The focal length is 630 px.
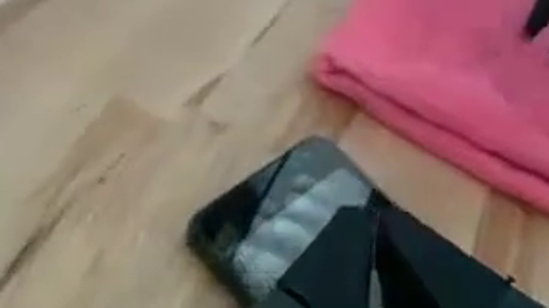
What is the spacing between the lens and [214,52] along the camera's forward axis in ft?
1.007

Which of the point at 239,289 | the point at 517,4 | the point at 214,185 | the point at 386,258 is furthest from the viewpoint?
the point at 517,4

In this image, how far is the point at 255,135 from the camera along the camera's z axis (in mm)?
280

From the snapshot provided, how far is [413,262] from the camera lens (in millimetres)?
81

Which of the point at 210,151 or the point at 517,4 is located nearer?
the point at 210,151

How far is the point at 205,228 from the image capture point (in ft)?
0.769

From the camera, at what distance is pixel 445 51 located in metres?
0.305

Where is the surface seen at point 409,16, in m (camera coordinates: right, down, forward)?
(0.070, -0.072, 0.318)

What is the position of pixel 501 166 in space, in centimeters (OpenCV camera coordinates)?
(10.6, 0.6, 28.2)

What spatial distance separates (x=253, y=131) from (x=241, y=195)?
0.043 m

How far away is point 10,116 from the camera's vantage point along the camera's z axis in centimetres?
25.8

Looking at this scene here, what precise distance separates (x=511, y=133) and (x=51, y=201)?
0.197 meters

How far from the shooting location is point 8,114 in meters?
0.259

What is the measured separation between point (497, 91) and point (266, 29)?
0.122m

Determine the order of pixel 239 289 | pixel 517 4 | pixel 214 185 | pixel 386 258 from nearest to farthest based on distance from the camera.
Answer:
pixel 386 258 < pixel 239 289 < pixel 214 185 < pixel 517 4

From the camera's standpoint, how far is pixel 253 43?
31.7 centimetres

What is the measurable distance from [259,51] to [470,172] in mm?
120

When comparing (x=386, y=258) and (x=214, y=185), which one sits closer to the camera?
(x=386, y=258)

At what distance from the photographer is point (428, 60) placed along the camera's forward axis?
0.297 m

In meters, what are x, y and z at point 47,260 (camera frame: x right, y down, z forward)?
(-0.079, 0.037, 0.225)

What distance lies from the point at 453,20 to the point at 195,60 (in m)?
0.137

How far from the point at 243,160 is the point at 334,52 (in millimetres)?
68

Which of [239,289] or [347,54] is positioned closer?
[239,289]
